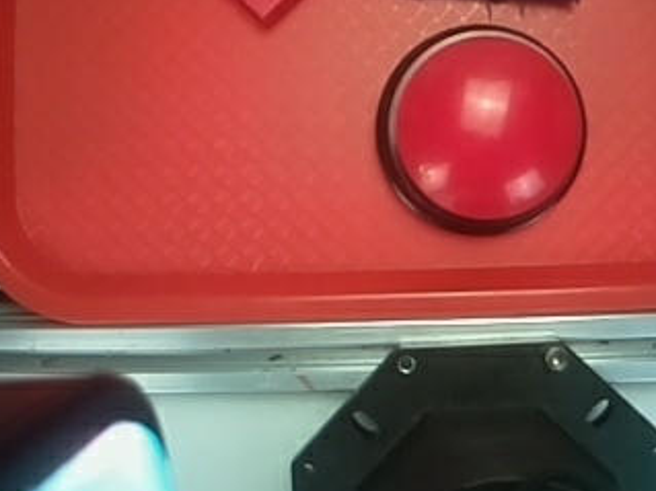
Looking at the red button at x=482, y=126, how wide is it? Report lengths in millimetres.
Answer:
77 mm
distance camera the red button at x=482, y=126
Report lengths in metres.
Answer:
0.248 m
